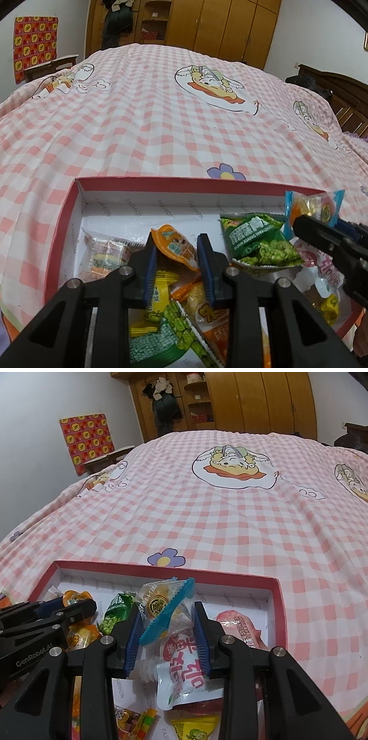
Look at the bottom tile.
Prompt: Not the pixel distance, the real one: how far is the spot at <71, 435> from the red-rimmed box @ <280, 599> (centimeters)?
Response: Roughly 228.1 centimeters

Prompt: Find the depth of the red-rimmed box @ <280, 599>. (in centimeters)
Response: Roughly 12.1 centimeters

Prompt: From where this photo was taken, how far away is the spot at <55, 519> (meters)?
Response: Roughly 0.393 meters

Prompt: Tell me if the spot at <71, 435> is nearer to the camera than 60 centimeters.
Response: No

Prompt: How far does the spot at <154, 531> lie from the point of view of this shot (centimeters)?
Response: Roughly 27.1 centimeters

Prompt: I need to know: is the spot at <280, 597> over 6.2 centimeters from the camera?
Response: Yes

